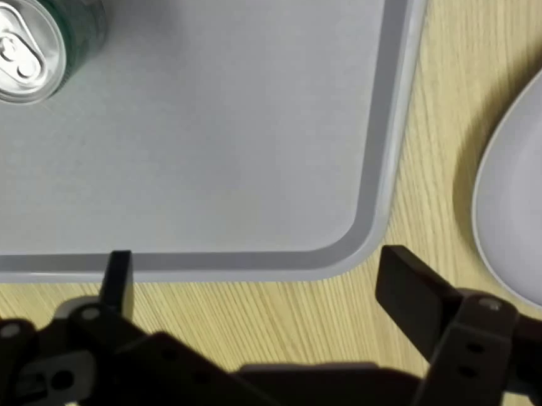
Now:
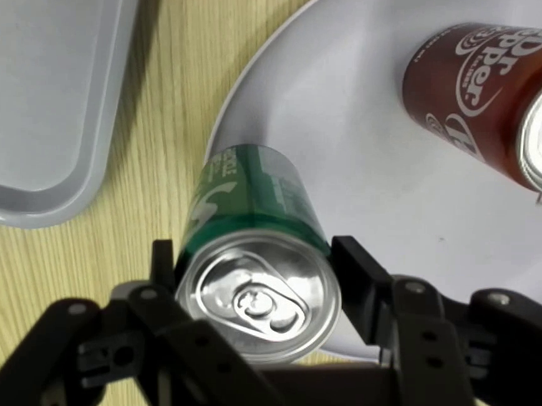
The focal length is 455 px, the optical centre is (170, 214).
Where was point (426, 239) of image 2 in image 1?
out of view
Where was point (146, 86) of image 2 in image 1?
[408, 148]
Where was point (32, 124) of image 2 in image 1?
[316, 200]
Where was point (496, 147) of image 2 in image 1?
out of view
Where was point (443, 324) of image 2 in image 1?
on the gripper
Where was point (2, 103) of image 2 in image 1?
[292, 191]
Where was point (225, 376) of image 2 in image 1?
on the gripper
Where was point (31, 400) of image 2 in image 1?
on the gripper
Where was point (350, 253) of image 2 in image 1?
on the gripper
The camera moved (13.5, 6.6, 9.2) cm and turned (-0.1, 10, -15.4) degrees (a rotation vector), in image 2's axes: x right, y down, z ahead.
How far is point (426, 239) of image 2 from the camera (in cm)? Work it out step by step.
Same point in image 1: out of view, so can't triangulate
Estimated depth ~ 29.5 cm
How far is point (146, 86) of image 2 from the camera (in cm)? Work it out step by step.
Same point in image 1: (408, 148)
Lens distortion: small
Without the rotation = (408, 148) rotated by (0.1, -10, 15.4) degrees = (323, 203)
Shift in x = 323 - 146 = 177 px
Pixels from centre = 323 - 170 = 153 px
Depth = (focal length * move right - pixels from centre * move ahead) / shift = (455 * 13.5 - 153 * 9.2) / 177 = (6142.5 - 1407.6) / 177 = 4734.9 / 177 = 26.8 cm
